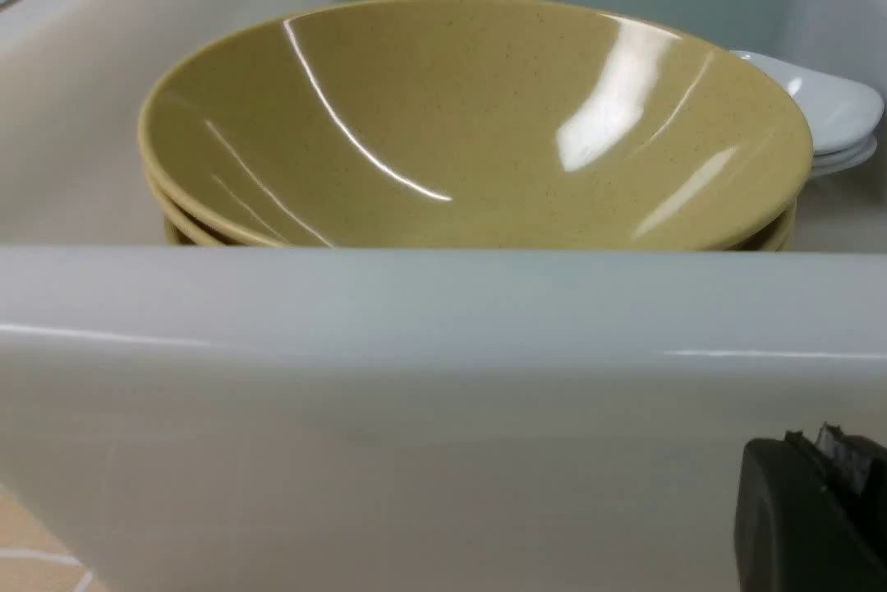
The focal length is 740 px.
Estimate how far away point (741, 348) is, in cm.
12.4
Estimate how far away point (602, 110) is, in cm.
33.3
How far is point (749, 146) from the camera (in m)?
0.275
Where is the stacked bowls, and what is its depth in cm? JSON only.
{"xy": [461, 123], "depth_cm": 34.0}
